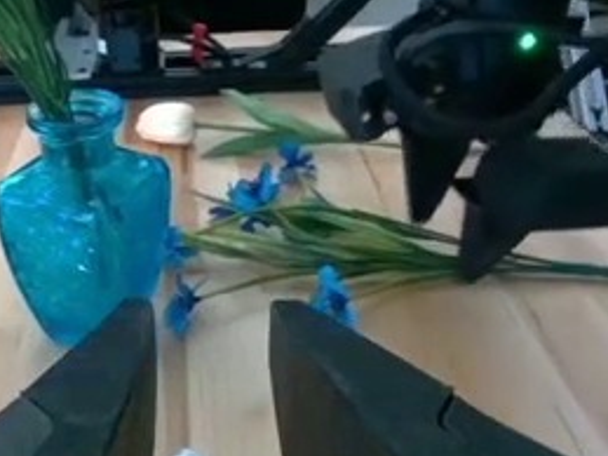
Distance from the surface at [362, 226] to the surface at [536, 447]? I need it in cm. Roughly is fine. 41 centimeters
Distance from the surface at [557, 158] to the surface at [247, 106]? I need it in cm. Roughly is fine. 33 centimeters
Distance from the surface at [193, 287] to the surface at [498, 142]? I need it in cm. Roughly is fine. 18 centimeters
